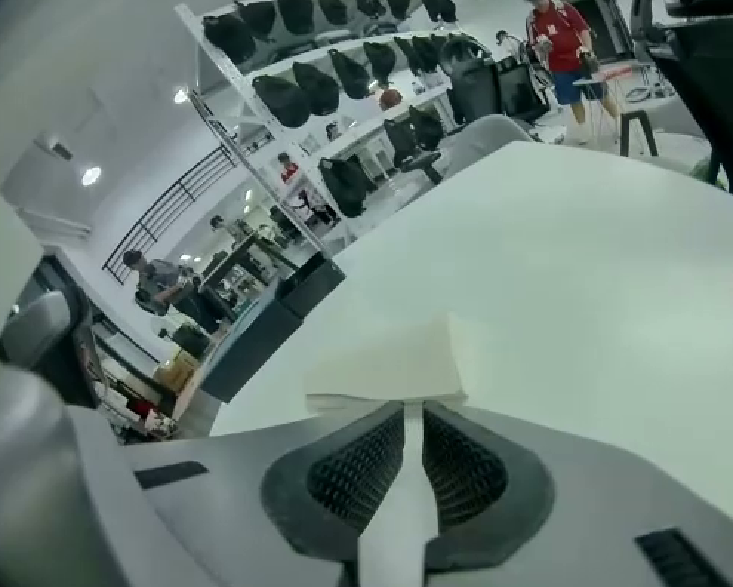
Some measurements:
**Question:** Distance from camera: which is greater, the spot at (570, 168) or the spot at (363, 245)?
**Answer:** The spot at (363, 245).

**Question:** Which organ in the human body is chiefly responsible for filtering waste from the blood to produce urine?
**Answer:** The kidney is chiefly responsible for filtering waste from the blood to produce urine.

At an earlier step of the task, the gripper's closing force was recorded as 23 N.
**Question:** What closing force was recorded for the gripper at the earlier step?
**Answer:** The recorded closing force was 23 N.

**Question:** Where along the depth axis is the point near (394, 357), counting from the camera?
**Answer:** 6.9 in.

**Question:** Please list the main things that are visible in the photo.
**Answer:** Gripper, white table, pale folded item, chairs, black bags, shelving, people

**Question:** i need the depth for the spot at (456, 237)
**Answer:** 10.6 in.

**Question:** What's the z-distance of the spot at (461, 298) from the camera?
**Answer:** 7.7 in.

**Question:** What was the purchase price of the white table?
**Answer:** The price of the table cannot be determined from the photo.

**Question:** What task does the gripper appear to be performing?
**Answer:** Handling a pale, flat item on a table

